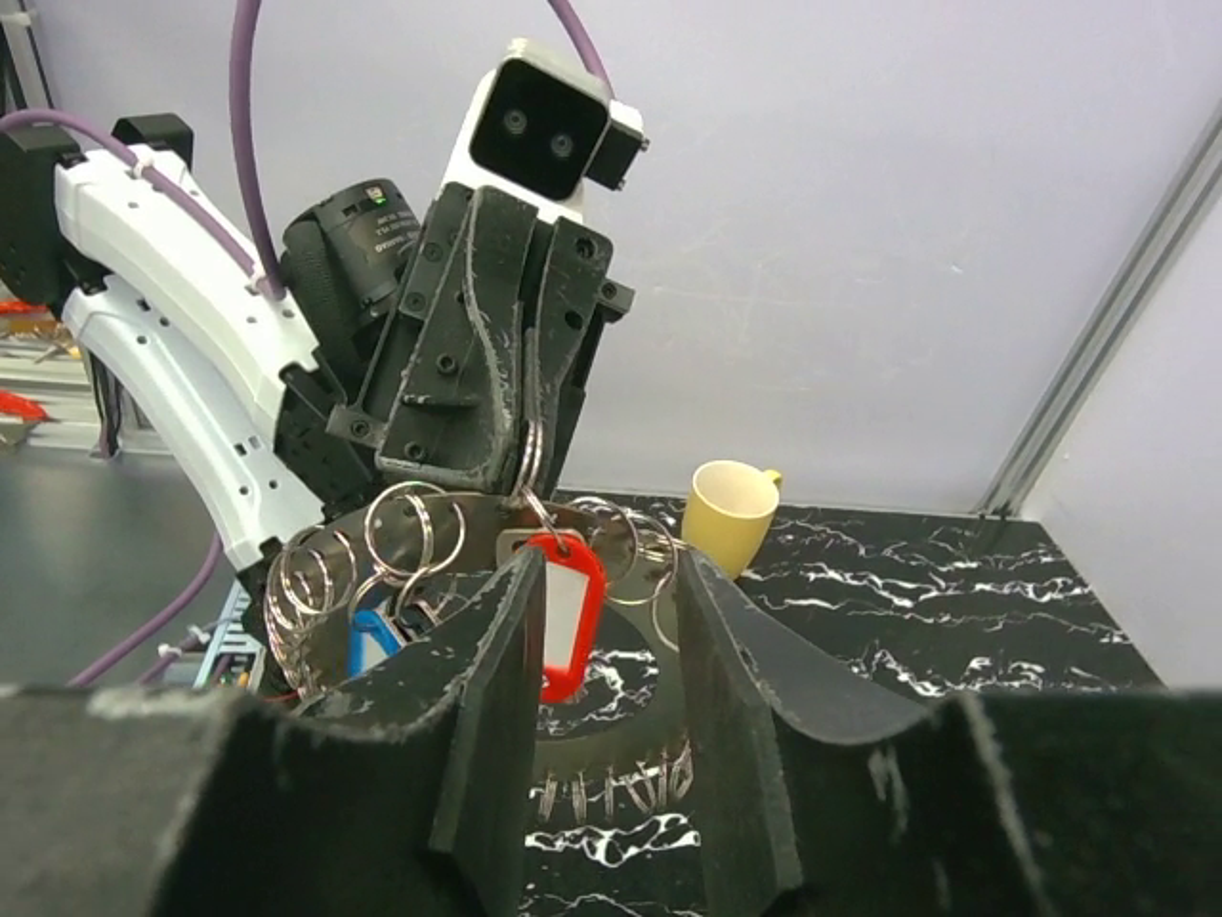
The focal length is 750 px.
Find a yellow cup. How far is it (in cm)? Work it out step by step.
Location: (736, 497)
Edge pixels: (685, 508), (769, 528)
Span in the image = sqrt((769 - 685)**2 + (528 - 508)**2) = 86 px
Actual span ~ 7.7 cm
Depth = focal length * actual span / span in the image = 750 * 7.7 / 86 = 67.2 cm
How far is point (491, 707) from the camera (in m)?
0.082
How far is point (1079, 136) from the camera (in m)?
0.682
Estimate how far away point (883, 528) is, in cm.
84.8
